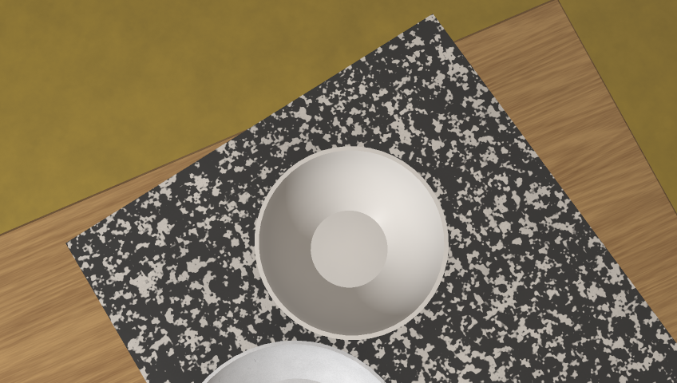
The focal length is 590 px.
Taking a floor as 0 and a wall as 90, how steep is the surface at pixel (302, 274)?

approx. 48 degrees

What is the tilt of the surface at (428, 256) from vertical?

approx. 21 degrees

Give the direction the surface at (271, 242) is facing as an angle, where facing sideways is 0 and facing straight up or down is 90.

approx. 21 degrees

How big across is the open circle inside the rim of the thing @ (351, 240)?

approx. 0.106 meters

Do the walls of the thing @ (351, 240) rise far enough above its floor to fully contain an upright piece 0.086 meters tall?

no

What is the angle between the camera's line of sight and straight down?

approx. 10 degrees

